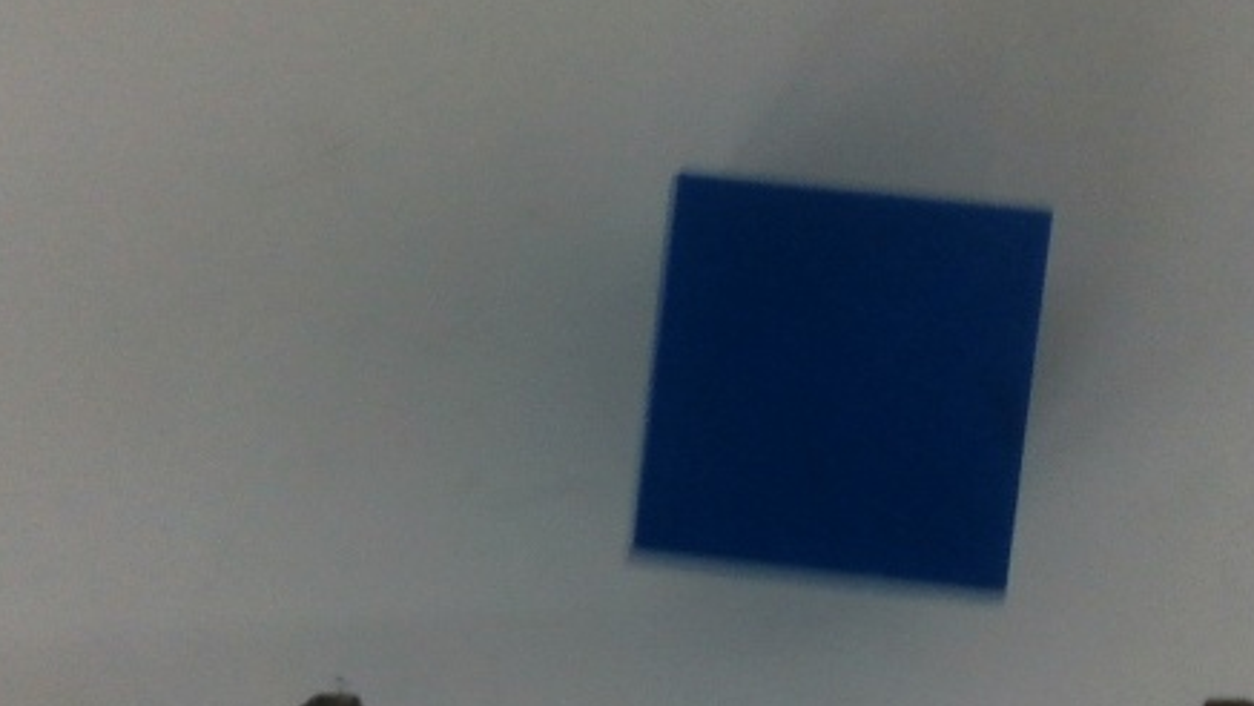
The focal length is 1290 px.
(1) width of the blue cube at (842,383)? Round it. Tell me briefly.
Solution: For the blue cube at (842,383), the width is 2 inches.
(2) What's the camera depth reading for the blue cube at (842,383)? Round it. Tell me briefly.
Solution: In camera coordinates, the blue cube at (842,383) has a depth of 7 inches.
